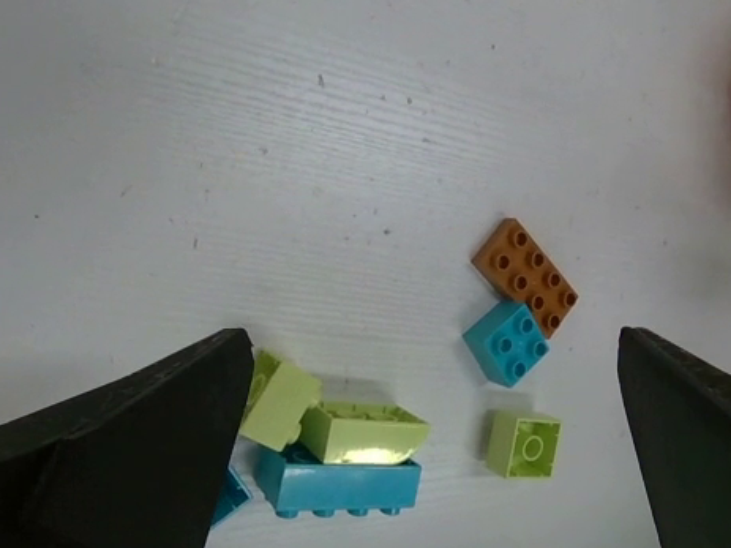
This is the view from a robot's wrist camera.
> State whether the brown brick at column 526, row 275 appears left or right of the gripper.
right
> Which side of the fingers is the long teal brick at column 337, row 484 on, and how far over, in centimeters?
left by 4.3 centimeters
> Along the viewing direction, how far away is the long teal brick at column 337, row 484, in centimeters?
25.4 centimeters
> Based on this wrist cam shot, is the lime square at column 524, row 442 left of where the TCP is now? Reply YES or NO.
NO
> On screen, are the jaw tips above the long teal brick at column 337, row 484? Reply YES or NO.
YES
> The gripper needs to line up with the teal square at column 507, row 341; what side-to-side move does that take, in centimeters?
right by 3.3 centimeters
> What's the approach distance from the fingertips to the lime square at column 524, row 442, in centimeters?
5.1 centimeters
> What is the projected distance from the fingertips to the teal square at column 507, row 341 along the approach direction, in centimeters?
8.7 centimeters
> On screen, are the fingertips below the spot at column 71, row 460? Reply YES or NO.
NO
